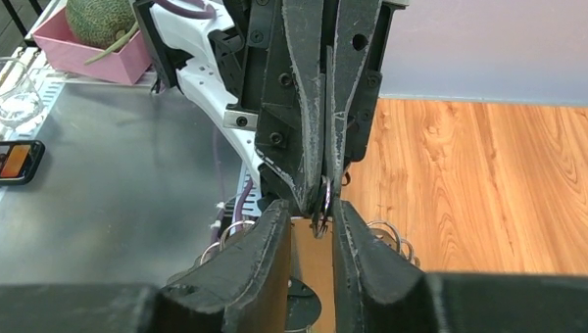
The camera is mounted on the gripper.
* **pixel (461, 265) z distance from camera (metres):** 0.55
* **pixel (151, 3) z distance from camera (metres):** 0.49
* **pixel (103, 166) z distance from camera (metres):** 0.65
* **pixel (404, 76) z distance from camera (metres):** 0.74
